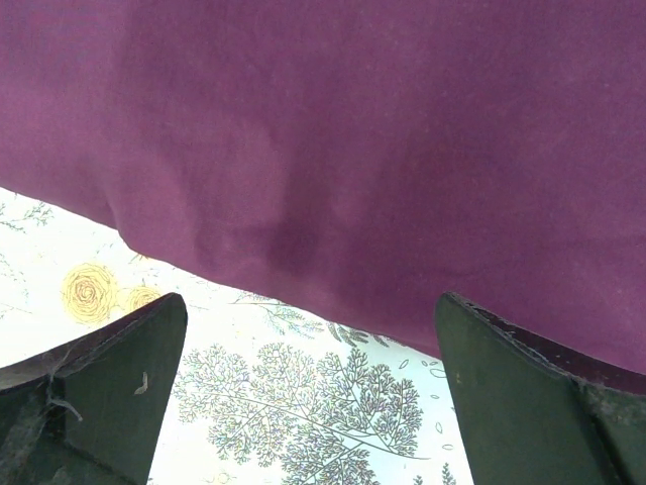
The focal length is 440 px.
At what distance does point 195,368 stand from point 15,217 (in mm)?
159

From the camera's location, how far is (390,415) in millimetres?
257

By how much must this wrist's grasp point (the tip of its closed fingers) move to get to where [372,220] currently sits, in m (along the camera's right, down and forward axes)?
(0.032, -0.032, 0.097)

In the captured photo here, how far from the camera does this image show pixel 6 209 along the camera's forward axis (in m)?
0.29

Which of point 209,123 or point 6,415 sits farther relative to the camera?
point 209,123

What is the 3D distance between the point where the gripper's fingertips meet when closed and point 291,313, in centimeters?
11.8

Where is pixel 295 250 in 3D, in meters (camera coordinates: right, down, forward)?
(-0.016, 0.004, 0.247)

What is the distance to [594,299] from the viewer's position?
9.44 inches

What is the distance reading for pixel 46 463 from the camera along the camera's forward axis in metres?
0.07

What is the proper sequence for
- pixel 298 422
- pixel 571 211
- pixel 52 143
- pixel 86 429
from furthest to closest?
1. pixel 298 422
2. pixel 571 211
3. pixel 52 143
4. pixel 86 429

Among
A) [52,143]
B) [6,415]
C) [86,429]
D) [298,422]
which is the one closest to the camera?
[6,415]

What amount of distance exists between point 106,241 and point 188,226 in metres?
0.08

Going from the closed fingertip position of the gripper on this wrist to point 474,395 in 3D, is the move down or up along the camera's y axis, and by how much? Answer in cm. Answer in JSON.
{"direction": "down", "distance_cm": 2.0}

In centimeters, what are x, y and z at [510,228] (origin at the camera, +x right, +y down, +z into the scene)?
(10.4, -0.8, 24.5)

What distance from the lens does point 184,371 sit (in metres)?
0.27

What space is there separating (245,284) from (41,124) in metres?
0.14

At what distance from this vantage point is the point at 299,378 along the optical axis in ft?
0.86

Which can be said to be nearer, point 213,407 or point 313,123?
point 313,123

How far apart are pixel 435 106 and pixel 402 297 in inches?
4.16

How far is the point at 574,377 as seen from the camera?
75mm

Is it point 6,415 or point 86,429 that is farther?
point 86,429

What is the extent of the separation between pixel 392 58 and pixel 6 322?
0.982 feet

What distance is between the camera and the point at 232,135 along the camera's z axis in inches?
8.88

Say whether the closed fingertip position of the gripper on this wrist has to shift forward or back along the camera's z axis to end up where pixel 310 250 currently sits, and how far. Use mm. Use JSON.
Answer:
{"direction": "forward", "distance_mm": 99}

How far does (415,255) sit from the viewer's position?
0.25 metres

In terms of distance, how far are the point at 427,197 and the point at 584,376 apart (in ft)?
0.57

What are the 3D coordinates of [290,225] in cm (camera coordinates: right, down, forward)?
(-1.8, -0.9, 24.2)
